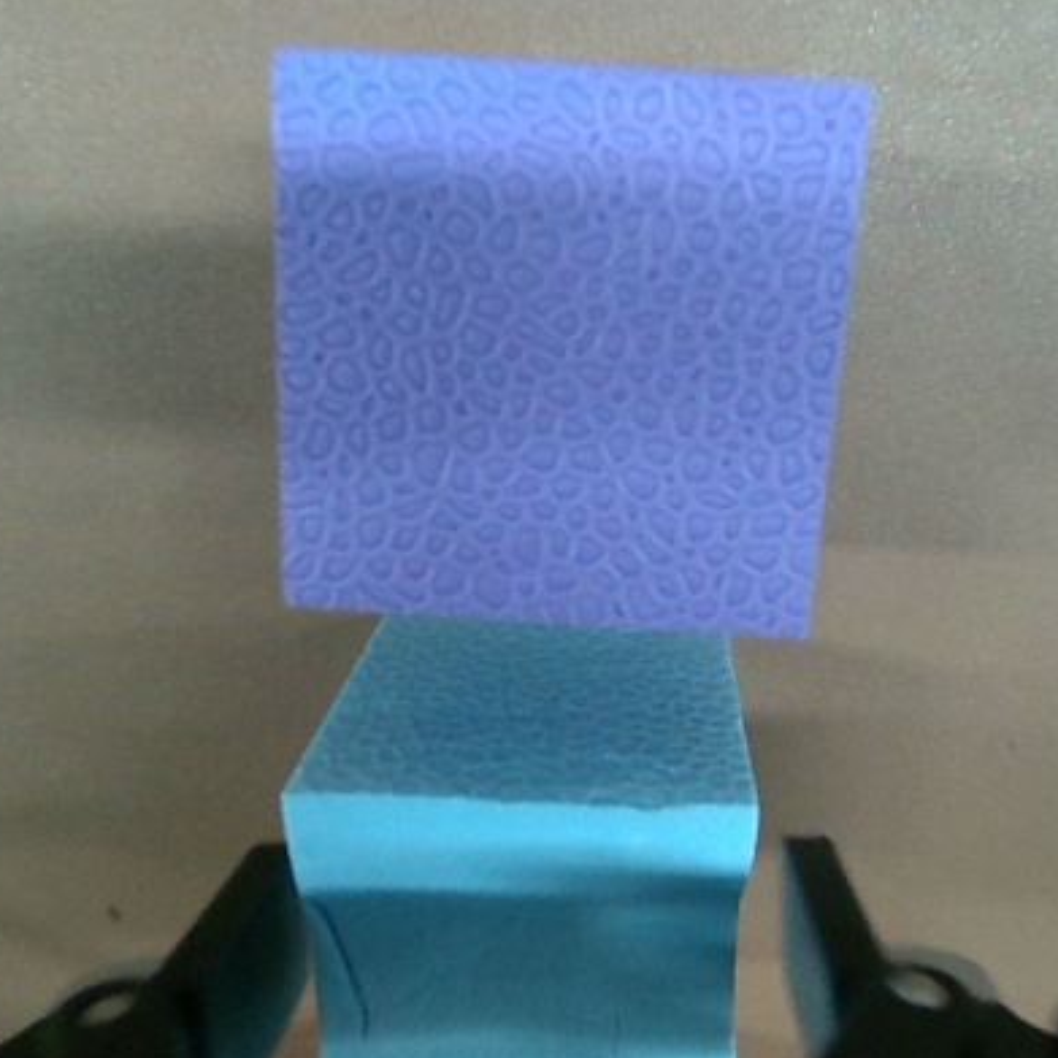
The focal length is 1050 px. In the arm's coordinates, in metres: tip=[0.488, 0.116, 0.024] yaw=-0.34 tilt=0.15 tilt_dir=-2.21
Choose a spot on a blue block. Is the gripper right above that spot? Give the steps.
Blue block: at (529, 902)
Going straight down, the gripper lands at: (546, 894)
Gap right in the picture ~ 0.003 m
Gap up in the picture ~ 0.027 m
Picture right, in the arm's axes = (cos(yaw), sin(yaw)) = (cos(-0.34), sin(-0.34)) = (0.943, -0.333)
Picture up, in the arm's axes = (-sin(yaw), cos(yaw)) = (0.333, 0.943)
Move = gap right * picture right + gap up * picture up = 0.003 * (0.943, -0.333) + 0.027 * (0.333, 0.943) = (0.012, 0.024) m
Goal = tip + move = (0.488, 0.116) + (0.012, 0.024) = (0.500, 0.140) m
Length of the move = sqrt(0.012**2 + 0.024**2) = 0.027 m
Lined up (within 0.02 m)? 0.027 >= 0.02, so no
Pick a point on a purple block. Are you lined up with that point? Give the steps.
Purple block: at (564, 342)
Going straight down, the gripper lands at: (546, 894)
Gap right in the picture ~ 0.008 m
Gap up in the picture ~ 0.090 m
Picture right, in the arm's axes = (cos(yaw), sin(yaw)) = (cos(-0.34), sin(-0.34)) = (0.943, -0.333)
Picture up, in the arm's axes = (-sin(yaw), cos(yaw)) = (0.333, 0.943)
Move = gap right * picture right + gap up * picture up = 0.008 * (0.943, -0.333) + 0.090 * (0.333, 0.943) = (0.038, 0.082) m
Goal = tip + move = (0.488, 0.116) + (0.038, 0.082) = (0.526, 0.198) m
Length of the move = sqrt(0.038**2 + 0.082**2) = 0.090 m
Lined up (within 0.02 m)? 0.090 >= 0.02, so no
